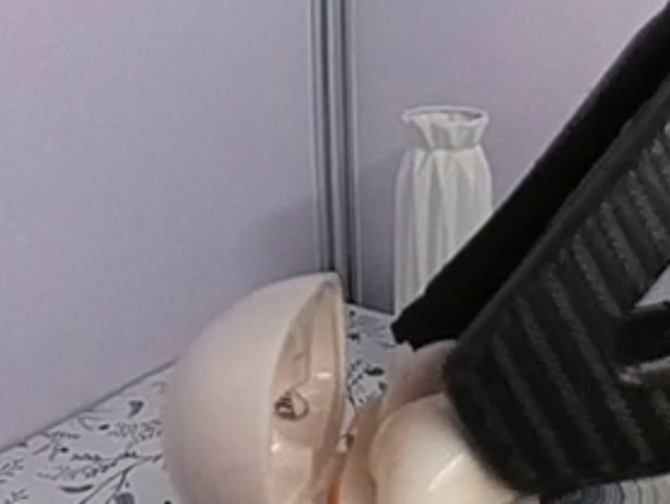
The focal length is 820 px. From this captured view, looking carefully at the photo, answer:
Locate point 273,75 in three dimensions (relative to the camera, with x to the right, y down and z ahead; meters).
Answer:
(-0.063, -0.175, 0.811)

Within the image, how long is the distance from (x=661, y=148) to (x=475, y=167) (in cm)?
57.3

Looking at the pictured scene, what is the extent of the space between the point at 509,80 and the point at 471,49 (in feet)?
0.164

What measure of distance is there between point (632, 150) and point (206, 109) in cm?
70.2

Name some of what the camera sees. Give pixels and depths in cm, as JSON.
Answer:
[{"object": "earbud", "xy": [427, 483], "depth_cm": 7.1}]

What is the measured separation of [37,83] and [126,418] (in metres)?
0.284

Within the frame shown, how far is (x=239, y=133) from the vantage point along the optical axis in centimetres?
79.0

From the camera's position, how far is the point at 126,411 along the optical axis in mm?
695

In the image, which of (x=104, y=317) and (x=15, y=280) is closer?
(x=15, y=280)

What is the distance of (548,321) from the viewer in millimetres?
72

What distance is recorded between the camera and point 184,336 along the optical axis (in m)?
0.781

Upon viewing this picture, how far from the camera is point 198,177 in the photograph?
2.486 feet

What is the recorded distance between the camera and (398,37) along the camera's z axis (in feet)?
2.662

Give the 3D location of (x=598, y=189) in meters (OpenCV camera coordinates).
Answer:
(0.024, -0.006, 0.073)

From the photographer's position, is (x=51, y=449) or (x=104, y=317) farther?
(x=104, y=317)

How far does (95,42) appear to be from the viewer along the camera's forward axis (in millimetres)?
634

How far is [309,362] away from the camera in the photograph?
0.095 m

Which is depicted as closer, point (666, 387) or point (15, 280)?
point (666, 387)
